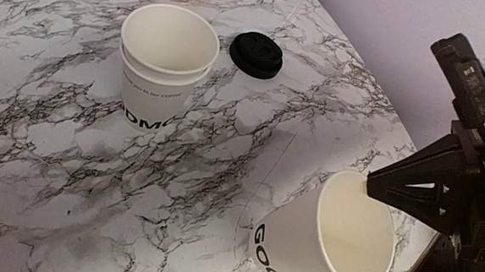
If a robot cleared objects in order of distance from the camera, farthest first, would the top cup be cleared before the black lid? -> No.
Which way would a fan aimed from the top cup at the black lid push the air, right or left as seen by the camera? -> Right.
Advising a photographer using on-camera flash on two matching objects: which risks being overexposed, the black lid or the top cup? -> The top cup.
Which has fewer pixel columns between it and the image's right edge: the top cup or the black lid? -> The black lid.
